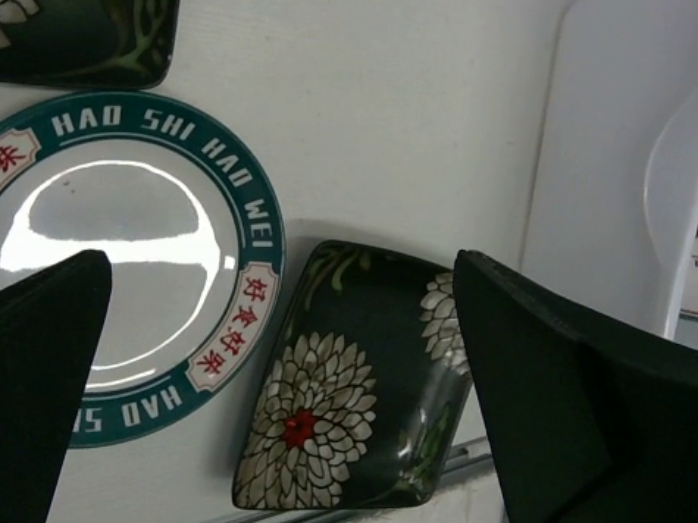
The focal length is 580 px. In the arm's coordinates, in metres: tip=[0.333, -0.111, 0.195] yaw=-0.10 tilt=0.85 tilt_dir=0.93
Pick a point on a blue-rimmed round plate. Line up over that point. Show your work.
Blue-rimmed round plate: at (122, 222)
Spot straight below the gripper: (115, 175)
Offset right in the picture ≈ 0.003 m
Offset up in the picture ≈ -0.028 m
Picture right, in the arm's axes = (cos(yaw), sin(yaw)) = (cos(-0.10), sin(-0.10)) = (0.995, -0.100)
Picture up, in the arm's axes = (-sin(yaw), cos(yaw)) = (0.100, 0.995)
Move = offset right · picture right + offset up · picture up = 0.003 · (0.995, -0.100) + (-0.028) · (0.100, 0.995) = (0.000, -0.028) m
Target = tip + move = (0.333, -0.111) + (0.000, -0.028) = (0.333, -0.139) m
Distance to move = √(0.000² + (-0.028)²) = 0.028 m
Lined up already (within 0.02 m)? 0.028 ≥ 0.02, so no
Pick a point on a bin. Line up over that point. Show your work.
Bin: at (607, 131)
Spot straight below the gripper: (115, 175)
Offset right in the picture ≈ 0.337 m
Offset up in the picture ≈ 0.013 m
Picture right, in the arm's axes = (cos(yaw), sin(yaw)) = (cos(-0.10), sin(-0.10)) = (0.995, -0.100)
Picture up, in the arm's axes = (-sin(yaw), cos(yaw)) = (0.100, 0.995)
Move = offset right · picture right + offset up · picture up = 0.337 · (0.995, -0.100) + 0.013 · (0.100, 0.995) = (0.337, -0.021) m
Target = tip + move = (0.333, -0.111) + (0.337, -0.021) = (0.670, -0.132) m
Distance to move = √(0.337² + (-0.021)²) = 0.338 m
Lined up already (within 0.02 m)? 0.338 ≥ 0.02, so no
